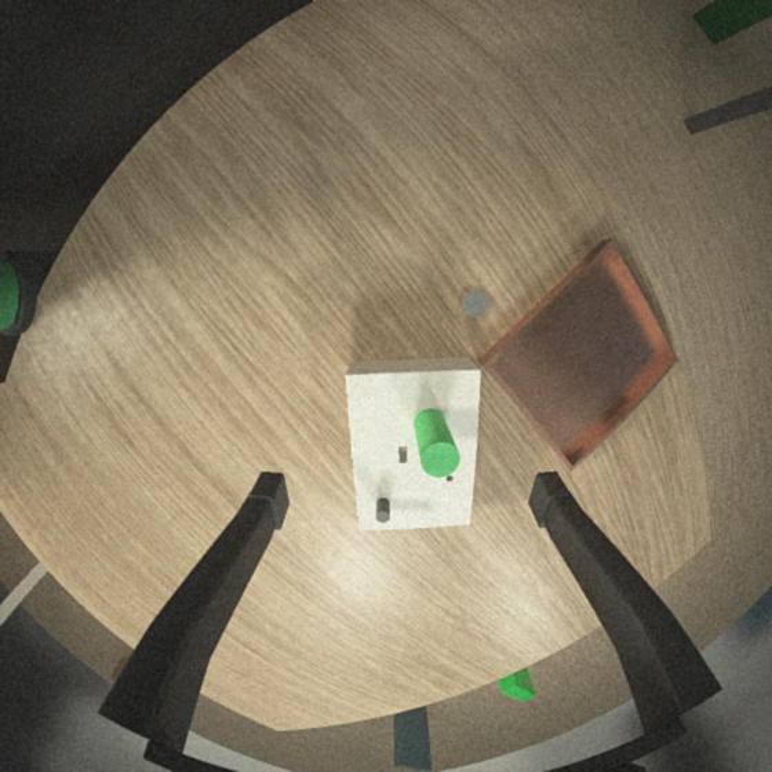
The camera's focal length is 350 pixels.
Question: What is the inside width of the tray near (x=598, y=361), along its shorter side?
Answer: approx. 114 mm

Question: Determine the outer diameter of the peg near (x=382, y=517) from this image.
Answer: approx. 10 mm

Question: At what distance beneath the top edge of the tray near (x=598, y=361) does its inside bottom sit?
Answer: approx. 12 mm

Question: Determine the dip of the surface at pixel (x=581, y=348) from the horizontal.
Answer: approx. 0 deg

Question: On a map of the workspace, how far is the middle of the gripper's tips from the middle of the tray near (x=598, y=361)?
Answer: approx. 149 mm

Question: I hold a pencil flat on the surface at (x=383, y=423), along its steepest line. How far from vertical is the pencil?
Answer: approx. 90 deg

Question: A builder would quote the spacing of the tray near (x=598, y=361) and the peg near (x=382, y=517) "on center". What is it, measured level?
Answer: approx. 185 mm

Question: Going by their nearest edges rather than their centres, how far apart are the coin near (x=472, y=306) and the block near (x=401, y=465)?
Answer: approx. 29 mm

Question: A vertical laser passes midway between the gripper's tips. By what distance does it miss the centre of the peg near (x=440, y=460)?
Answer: approx. 17 mm

